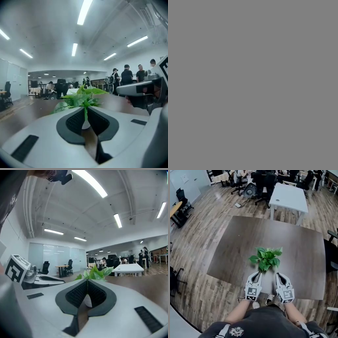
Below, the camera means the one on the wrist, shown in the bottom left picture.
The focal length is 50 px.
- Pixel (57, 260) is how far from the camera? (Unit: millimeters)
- 3744mm.
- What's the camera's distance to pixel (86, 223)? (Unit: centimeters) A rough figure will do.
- 334cm.
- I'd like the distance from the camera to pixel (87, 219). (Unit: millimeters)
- 2883mm.
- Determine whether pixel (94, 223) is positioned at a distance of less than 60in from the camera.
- No.
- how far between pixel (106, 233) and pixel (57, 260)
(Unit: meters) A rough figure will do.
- 4.83m.
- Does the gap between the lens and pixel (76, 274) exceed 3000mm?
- Yes.
